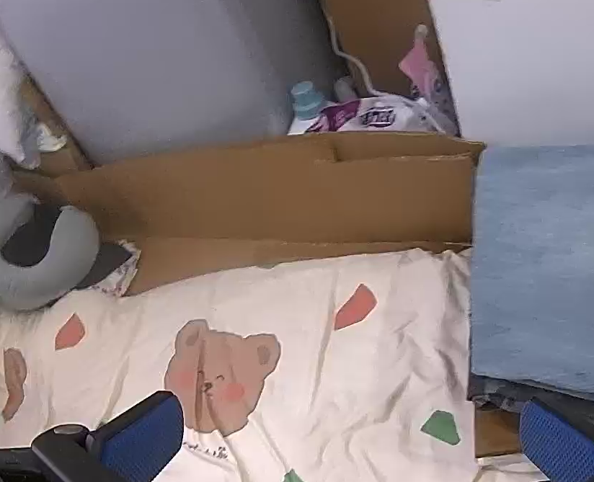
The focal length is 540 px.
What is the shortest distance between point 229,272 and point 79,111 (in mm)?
434

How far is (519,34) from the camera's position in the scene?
1.746ft

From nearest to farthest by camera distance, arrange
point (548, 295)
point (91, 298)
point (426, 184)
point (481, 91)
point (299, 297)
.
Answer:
1. point (548, 295)
2. point (481, 91)
3. point (426, 184)
4. point (299, 297)
5. point (91, 298)

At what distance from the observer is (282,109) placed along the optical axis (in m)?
0.888

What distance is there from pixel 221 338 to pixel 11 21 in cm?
68.5

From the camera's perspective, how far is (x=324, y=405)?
713 mm

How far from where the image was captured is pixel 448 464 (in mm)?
590

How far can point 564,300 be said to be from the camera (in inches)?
17.67

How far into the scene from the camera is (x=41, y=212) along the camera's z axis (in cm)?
107.3

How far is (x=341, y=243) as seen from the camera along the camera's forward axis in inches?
35.77

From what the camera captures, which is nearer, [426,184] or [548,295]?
[548,295]

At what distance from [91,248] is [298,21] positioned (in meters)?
0.601

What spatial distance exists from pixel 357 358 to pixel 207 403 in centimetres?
24.0

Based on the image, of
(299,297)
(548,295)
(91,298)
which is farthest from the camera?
(91,298)

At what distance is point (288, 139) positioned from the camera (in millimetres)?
805

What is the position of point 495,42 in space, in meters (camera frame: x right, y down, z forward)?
(0.218, -0.229, 0.549)

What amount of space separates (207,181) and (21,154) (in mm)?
405

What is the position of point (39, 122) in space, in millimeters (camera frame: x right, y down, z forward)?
(-523, -241, 977)

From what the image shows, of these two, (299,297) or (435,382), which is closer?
(435,382)

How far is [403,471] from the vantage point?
1.997 ft

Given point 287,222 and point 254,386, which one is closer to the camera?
point 254,386

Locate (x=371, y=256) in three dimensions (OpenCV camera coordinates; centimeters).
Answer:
(11.9, 2.4, 85.6)

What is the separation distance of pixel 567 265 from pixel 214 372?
552mm
